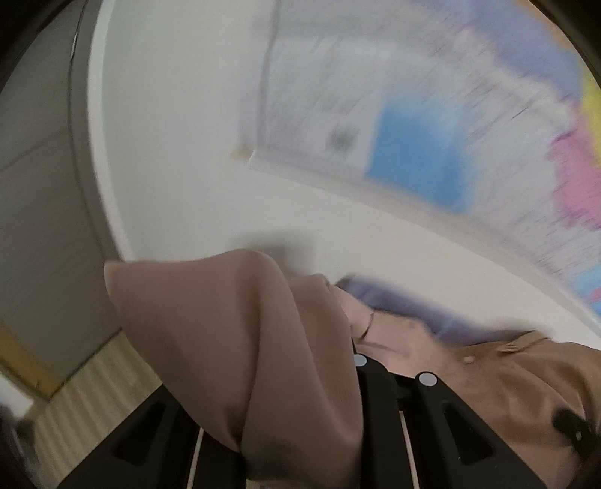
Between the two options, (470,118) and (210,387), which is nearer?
(210,387)

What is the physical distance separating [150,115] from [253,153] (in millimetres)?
254

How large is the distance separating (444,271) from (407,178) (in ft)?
0.39

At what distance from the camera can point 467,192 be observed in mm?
178

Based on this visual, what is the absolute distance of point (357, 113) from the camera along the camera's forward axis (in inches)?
7.69

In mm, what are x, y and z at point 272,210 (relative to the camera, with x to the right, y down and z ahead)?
(-38, -58, 304)

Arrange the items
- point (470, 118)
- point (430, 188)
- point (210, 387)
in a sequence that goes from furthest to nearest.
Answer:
point (430, 188)
point (470, 118)
point (210, 387)

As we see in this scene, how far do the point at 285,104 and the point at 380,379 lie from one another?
266 millimetres

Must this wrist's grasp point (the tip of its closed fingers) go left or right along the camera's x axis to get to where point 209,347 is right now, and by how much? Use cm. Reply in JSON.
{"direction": "left", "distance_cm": 2.5}

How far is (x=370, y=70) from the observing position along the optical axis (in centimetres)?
16.4

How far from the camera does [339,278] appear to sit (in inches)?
12.49

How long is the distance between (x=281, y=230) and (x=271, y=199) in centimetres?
4.4

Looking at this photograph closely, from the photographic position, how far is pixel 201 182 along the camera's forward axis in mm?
334

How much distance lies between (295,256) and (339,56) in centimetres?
26.1

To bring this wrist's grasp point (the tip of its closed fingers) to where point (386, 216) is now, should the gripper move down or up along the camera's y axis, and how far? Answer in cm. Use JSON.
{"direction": "up", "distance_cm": 7.6}

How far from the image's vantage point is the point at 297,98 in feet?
0.70

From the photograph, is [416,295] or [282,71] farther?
[416,295]

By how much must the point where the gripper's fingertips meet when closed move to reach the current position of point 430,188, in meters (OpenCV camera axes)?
(0.128, -0.101, 0.068)

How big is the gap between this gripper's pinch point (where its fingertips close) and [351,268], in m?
0.18

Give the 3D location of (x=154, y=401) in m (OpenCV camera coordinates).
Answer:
(-0.048, 0.047, 0.053)

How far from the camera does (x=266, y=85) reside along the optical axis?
0.711 ft

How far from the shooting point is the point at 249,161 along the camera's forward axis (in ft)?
0.91

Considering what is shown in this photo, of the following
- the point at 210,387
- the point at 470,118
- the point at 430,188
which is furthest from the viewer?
the point at 430,188

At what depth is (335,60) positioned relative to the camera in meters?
0.17

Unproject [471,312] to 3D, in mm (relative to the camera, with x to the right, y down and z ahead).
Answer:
(225, 76, 239)

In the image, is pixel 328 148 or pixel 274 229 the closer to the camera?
pixel 328 148

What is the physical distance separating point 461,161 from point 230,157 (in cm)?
27.8
